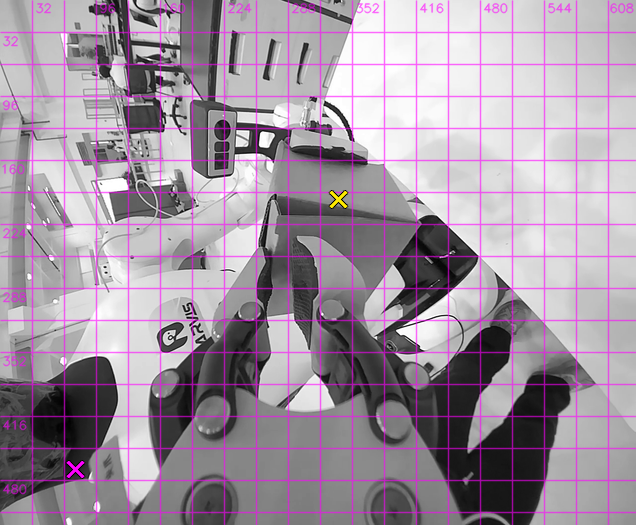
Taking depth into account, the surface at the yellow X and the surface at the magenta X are 41.8 cm apart.
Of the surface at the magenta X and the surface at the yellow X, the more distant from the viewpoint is the surface at the magenta X.
